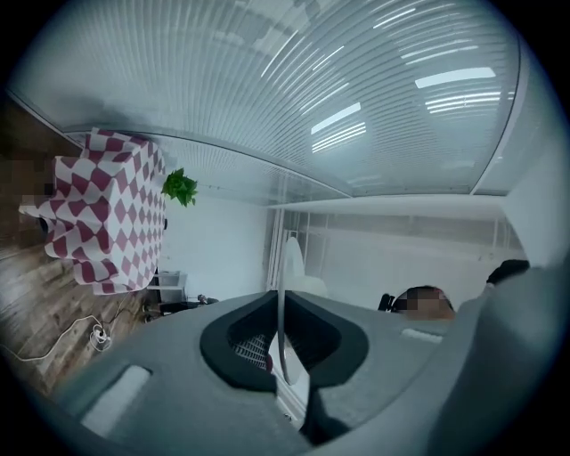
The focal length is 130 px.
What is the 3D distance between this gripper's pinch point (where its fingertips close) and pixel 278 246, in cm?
320.9

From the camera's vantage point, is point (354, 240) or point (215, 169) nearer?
point (215, 169)

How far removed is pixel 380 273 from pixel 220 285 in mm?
3476

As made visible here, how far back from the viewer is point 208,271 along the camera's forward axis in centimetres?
286.1

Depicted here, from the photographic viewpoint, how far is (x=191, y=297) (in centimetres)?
261.0

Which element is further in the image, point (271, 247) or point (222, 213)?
point (271, 247)

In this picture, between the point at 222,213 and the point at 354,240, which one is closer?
the point at 354,240

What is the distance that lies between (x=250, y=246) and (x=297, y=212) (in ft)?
4.982

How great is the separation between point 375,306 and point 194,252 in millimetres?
3780

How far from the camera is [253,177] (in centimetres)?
122.1

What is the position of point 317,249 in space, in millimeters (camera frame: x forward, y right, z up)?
(3078, 830, -553)

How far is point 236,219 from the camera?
10.298ft

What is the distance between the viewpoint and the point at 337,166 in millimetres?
769

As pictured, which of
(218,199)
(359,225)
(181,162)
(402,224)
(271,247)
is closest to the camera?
(181,162)

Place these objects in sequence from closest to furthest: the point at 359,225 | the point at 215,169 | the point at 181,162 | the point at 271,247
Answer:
the point at 181,162, the point at 215,169, the point at 359,225, the point at 271,247

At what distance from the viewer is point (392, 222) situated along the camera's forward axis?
1827 millimetres

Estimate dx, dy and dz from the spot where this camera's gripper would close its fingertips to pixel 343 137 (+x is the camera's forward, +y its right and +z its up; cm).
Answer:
(38.7, 26.1, 44.7)

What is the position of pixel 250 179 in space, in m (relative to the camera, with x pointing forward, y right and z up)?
(1.294, -0.321, 0.478)

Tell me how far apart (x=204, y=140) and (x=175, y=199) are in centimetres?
254.7

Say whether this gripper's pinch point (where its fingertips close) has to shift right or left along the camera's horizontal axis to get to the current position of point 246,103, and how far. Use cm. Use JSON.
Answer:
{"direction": "left", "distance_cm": 13.5}

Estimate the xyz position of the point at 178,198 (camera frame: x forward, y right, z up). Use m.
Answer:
(0.626, -0.576, 0.158)

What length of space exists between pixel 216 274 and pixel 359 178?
3.380 meters

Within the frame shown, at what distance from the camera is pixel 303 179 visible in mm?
1143

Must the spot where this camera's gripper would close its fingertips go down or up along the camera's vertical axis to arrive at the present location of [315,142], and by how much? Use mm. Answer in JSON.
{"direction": "up", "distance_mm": 458}

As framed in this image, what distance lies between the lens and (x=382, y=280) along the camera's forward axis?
184.8 centimetres

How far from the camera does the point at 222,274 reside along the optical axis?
3048 mm

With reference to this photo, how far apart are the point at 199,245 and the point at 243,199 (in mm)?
1445
